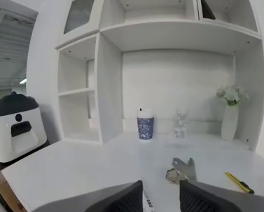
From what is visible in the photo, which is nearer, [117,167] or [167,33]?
[117,167]

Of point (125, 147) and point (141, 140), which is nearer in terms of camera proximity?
point (125, 147)

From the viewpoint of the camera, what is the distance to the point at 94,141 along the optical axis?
494 mm

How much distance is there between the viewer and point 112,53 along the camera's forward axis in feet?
1.865

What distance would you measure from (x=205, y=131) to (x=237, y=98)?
0.278 m

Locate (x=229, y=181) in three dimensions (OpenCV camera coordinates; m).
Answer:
(0.233, 0.180, 0.143)

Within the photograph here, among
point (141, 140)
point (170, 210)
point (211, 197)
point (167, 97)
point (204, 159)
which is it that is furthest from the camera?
point (167, 97)

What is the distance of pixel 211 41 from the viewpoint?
40.2 centimetres

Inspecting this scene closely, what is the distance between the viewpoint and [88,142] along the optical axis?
1.647ft

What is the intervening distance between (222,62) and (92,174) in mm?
817

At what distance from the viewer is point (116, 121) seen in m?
0.611

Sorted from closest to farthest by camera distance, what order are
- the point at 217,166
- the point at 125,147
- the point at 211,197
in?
the point at 211,197 < the point at 217,166 < the point at 125,147

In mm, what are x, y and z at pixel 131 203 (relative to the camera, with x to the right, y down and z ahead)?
(-5, 77, 64)

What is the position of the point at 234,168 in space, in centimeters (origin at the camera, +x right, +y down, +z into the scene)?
(29.8, 17.7, 18.0)

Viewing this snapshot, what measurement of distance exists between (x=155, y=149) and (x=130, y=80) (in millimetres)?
452

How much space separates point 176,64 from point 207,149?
49.4cm

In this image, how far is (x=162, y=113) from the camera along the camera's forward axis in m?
0.615

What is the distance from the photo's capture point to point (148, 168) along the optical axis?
10.54 inches

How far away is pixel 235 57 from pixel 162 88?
1.622 feet

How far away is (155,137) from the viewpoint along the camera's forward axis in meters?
0.506

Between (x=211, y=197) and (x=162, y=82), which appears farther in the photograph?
(x=162, y=82)

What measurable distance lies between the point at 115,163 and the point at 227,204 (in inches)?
13.18

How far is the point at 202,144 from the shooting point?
1.196 ft
